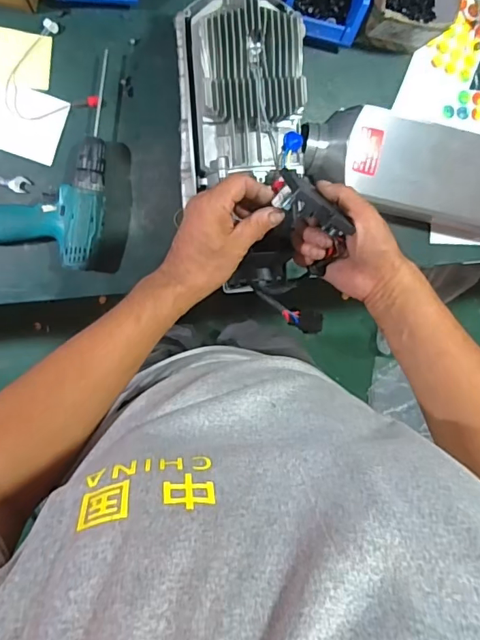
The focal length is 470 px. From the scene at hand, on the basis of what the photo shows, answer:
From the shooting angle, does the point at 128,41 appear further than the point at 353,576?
Yes

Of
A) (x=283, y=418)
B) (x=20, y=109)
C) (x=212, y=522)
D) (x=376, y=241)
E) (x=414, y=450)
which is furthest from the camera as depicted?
(x=20, y=109)

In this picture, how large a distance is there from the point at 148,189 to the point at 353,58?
1.253ft

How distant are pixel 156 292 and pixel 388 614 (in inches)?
11.46

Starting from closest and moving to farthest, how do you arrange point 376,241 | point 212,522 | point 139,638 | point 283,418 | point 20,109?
point 139,638
point 212,522
point 283,418
point 376,241
point 20,109

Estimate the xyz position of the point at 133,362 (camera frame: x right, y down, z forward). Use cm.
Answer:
(-9.4, 3.5, 41.5)

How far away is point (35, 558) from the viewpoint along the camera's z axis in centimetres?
22.2

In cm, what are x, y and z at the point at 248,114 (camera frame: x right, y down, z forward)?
(1.0, -23.2, 50.7)

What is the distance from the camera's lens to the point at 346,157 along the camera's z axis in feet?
2.156

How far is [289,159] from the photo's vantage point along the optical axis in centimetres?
52.7

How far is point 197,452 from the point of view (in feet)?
0.930

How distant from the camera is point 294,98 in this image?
0.512 metres

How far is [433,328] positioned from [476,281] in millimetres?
1230

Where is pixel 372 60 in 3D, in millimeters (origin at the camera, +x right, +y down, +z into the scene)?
(210, -411, 708)

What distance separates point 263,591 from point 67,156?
2.037 feet

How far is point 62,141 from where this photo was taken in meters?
0.642

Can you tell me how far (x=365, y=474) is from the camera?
268 millimetres

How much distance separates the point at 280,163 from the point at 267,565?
1.395 ft

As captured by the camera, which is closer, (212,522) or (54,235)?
(212,522)

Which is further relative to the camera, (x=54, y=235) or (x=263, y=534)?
(x=54, y=235)

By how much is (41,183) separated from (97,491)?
53.3 centimetres

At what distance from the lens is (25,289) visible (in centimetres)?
67.7

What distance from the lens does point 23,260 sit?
66.3 centimetres
